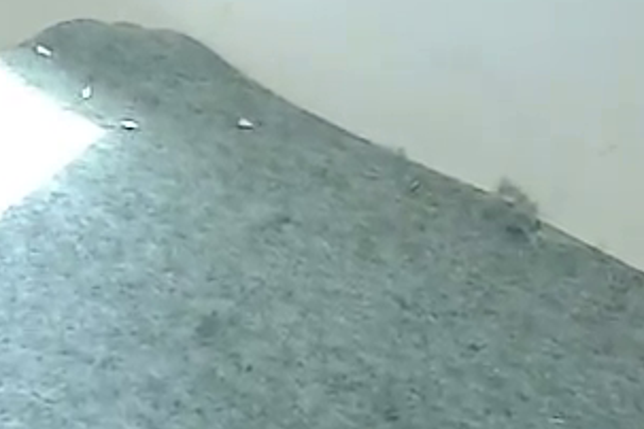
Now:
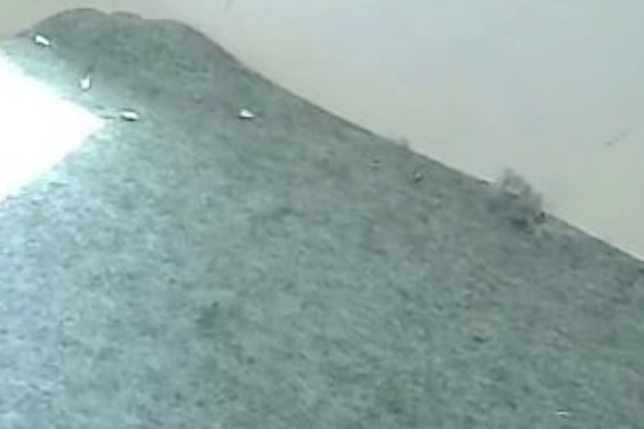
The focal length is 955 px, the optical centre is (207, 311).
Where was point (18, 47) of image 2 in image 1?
[19, 58]
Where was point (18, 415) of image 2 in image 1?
[20, 423]
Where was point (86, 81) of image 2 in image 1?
[86, 91]
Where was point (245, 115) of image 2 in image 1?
[244, 125]
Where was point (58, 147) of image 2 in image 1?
[59, 157]
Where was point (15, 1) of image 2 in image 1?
[17, 10]
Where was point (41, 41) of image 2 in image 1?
[42, 51]
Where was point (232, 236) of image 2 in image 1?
[231, 245]
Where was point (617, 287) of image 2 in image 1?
[611, 295]
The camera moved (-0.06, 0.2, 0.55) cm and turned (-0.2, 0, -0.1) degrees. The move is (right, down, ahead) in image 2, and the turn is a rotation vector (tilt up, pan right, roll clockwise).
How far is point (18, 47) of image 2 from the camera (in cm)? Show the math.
Same point in image 1: (19, 58)
Lens distortion: small
Corrected for the turn = (19, 58) rotated by (0.2, 0, 0.1) degrees = (19, 54)
Disparity in y = 54 − 47 = 7 px, too small to triangulate
Depth ≈ 56.1 cm
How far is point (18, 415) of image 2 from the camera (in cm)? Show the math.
Same point in image 1: (20, 423)
Lens distortion: small
Corrected for the turn = (20, 423) rotated by (0.2, 0, 0.1) degrees = (20, 419)
Disparity in y = 419 − 415 = 4 px, too small to triangulate
Depth ≈ 32.8 cm
